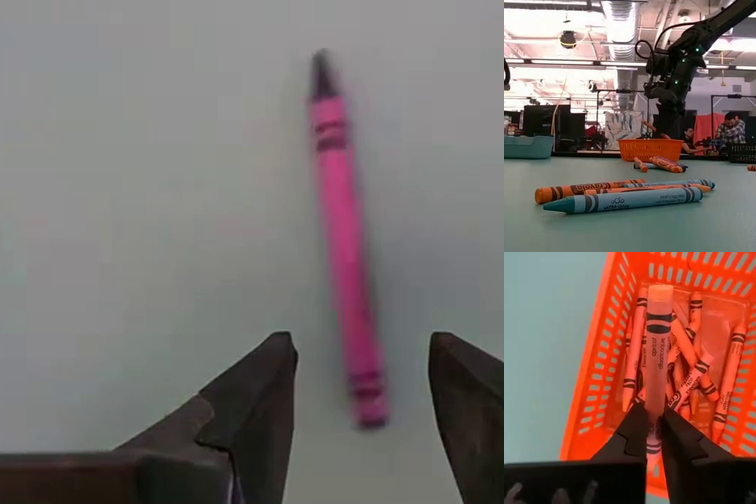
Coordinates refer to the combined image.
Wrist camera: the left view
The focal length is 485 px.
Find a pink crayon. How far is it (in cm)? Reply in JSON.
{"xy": [343, 240], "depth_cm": 10.2}
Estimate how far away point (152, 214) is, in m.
0.10
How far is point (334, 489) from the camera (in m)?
0.11
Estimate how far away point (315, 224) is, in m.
0.10
